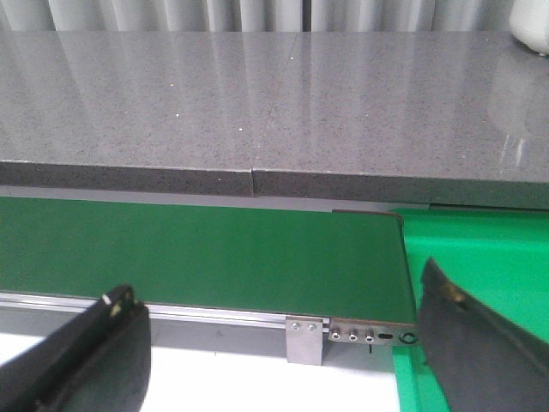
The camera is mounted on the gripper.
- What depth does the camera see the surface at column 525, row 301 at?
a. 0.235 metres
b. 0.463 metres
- b. 0.463 metres
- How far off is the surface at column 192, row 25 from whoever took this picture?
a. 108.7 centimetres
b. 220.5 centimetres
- a. 108.7 centimetres
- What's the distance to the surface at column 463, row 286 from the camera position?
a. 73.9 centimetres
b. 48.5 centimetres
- b. 48.5 centimetres
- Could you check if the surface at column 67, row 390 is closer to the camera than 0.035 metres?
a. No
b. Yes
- a. No
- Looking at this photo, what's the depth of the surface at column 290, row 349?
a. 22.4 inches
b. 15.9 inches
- b. 15.9 inches
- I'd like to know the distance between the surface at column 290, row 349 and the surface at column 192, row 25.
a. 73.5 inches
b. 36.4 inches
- b. 36.4 inches
